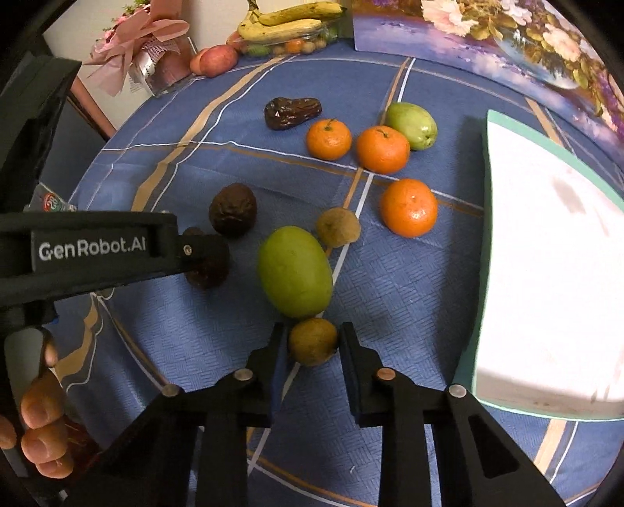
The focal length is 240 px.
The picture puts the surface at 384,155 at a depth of 5.6 inches.
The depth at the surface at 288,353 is 5.0 inches.
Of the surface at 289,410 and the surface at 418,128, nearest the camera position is the surface at 289,410.
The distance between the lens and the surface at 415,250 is 5.4 inches.
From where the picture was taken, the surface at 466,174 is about 5.9 inches away.
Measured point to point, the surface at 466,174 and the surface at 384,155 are 2.9 inches apart.
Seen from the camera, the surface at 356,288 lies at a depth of 5.4 inches.
